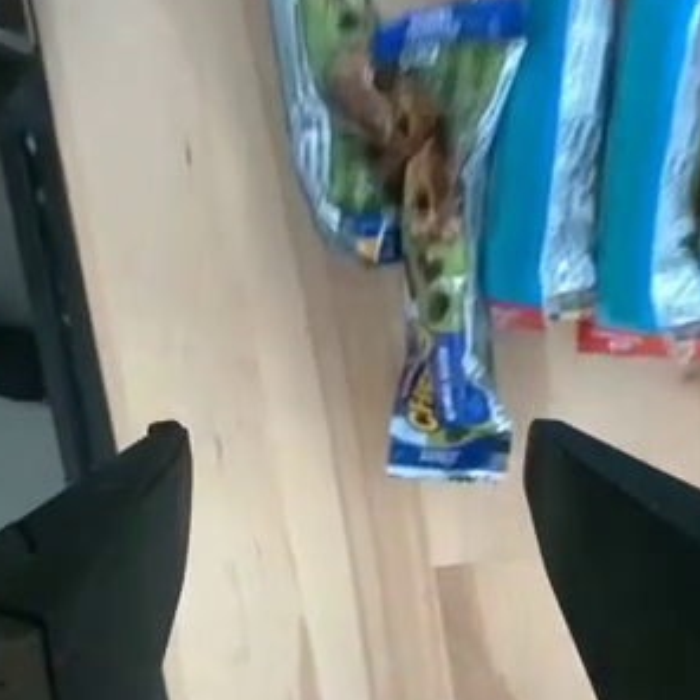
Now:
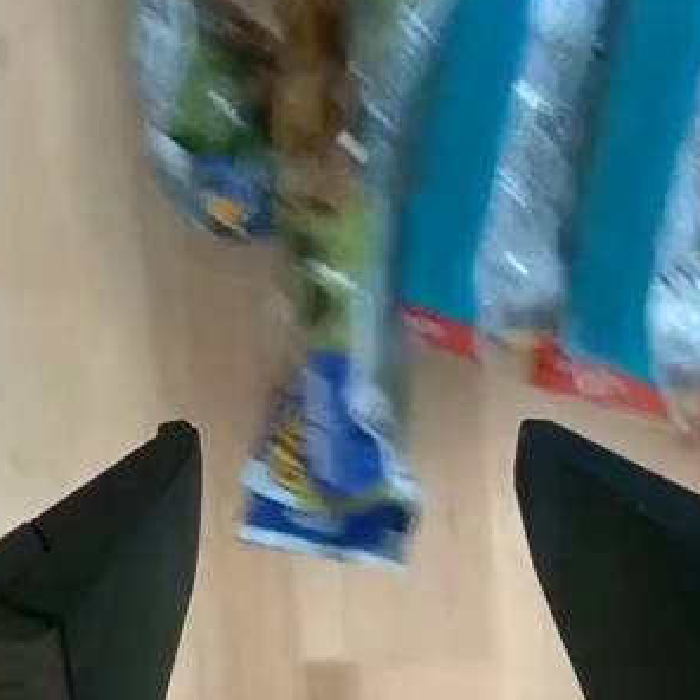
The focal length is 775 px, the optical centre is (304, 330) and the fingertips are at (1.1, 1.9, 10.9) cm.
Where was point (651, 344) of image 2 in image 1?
[657, 312]
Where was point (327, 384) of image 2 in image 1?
[449, 355]
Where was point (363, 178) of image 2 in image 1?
[462, 219]
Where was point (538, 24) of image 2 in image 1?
[564, 115]
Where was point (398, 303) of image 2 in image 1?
[483, 300]
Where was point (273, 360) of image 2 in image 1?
[401, 347]
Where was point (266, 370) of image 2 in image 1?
[396, 354]
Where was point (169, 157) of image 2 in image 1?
[326, 215]
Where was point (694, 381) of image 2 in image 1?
[688, 334]
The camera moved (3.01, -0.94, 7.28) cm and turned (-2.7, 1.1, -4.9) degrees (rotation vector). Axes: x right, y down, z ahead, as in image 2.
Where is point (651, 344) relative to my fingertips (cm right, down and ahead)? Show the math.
In image 1: (657, 312)
Lens distortion: small
With the camera's turn undone = (657, 312) rotated by (2.7, -1.1, 4.9) degrees = (641, 305)
Disparity in y = 305 − 344 = -39 px
Pixels from centre = 305 − 330 = -25 px
Depth = (focal length × move down − pixels from centre × move ahead) ÷ disparity = (775 × (-0.94) − (-25) × 7.28) ÷ (-39) = (-728.5 − (-182)) ÷ (-39) = -546.5 ÷ (-39) = 14.0 cm
Right of the camera = (x − centre x) × depth ÷ focal length = (651 − 304) × 14.0 ÷ 775 = 6.3 cm
Down from the camera = (y − centre y) × depth ÷ focal length = (344 − 330) × 14.0 ÷ 775 = 0.3 cm
Offset = (right, down, depth) − fingertips = (6.3, 0.3, 14.0) − (1.1, 1.9, 10.9) = (5.2, -1.6, 3.1) cm
Would closing now pinch that exact spot? no
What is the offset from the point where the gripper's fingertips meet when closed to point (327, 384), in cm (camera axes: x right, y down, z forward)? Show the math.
In image 1: (449, 355)
Lens distortion: small
With the camera's turn undone = (449, 355) rotated by (2.7, -1.1, 4.9) degrees = (432, 330)
Disparity in x = 432 − 327 = 105 px
Pixels from centre = 432 − 304 = 128 px
Depth = (focal length × move right − pixels from centre × move ahead) ÷ disparity = (775 × 3.01 − 128 × 7.28) ÷ 105 = (2332.75 − 931.84) ÷ 105 = 1400.91 ÷ 105 = 13.3 cm
Right of the camera = (x − centre x) × depth ÷ focal length = (327 − 304) × 13.3 ÷ 775 = 0.4 cm
Down from the camera = (y − centre y) × depth ÷ focal length = (384 − 330) × 13.3 ÷ 775 = 0.9 cm
Offset = (right, down, depth) − fingertips = (0.4, 0.9, 13.3) − (1.1, 1.9, 10.9) = (-0.7, -1.0, 2.4) cm
Would closing now pinch that exact spot? no
